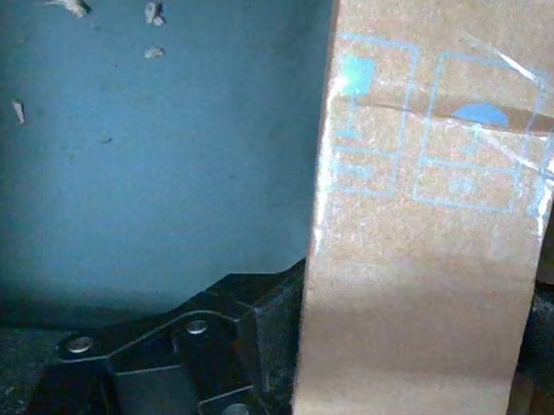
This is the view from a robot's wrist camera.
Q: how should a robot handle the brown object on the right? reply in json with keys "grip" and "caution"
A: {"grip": "hold it firmly by opposite sides with even pressure", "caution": "don't squeeze hard enough to crush or dent it"}
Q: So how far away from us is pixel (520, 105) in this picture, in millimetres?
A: About 115mm.
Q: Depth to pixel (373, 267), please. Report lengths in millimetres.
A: Its depth is about 127mm.
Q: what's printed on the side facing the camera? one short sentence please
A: there are faint light blue outlined panels with simple shapes inside, like a square and a half circle.
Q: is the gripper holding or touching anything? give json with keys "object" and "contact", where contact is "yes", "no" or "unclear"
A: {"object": "cardboard box", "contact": "unclear"}
